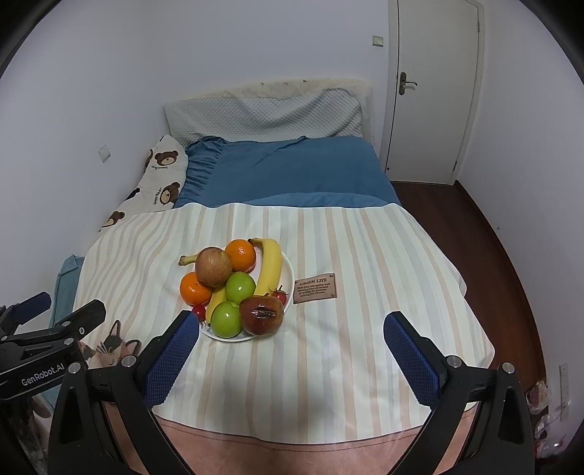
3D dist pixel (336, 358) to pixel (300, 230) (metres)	0.257
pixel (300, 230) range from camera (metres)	0.451
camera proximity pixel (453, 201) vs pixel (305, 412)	pixel (305, 412)
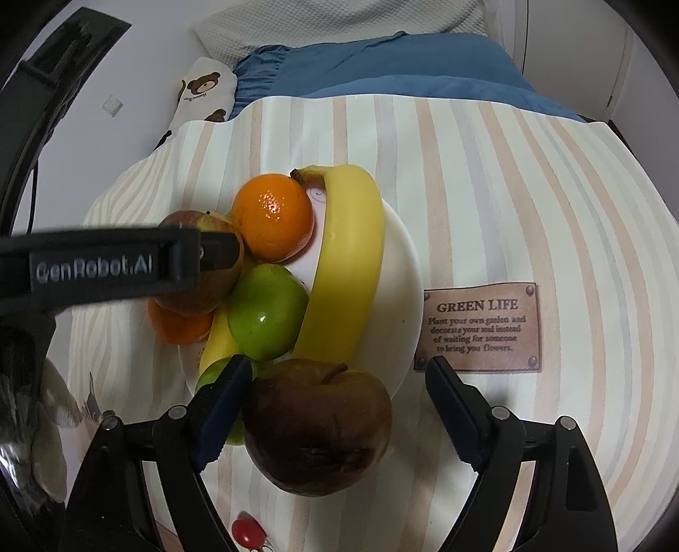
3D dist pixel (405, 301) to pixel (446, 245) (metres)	0.044
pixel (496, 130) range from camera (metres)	0.157
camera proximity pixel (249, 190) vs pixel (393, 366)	pixel (393, 366)
